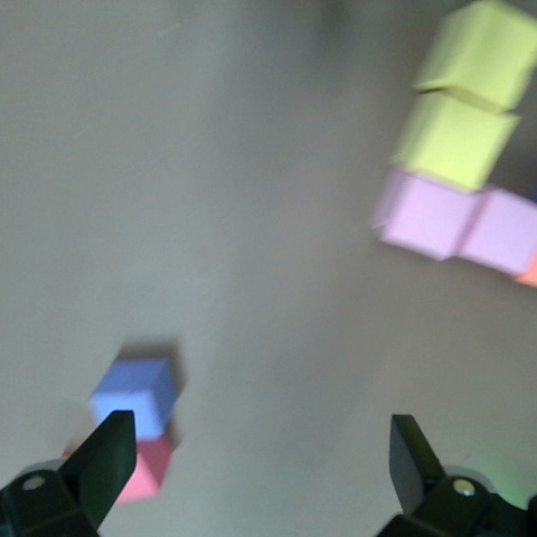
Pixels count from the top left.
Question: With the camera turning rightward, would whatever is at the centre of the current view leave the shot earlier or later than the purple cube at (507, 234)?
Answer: earlier

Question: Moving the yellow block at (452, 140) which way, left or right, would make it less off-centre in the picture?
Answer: left

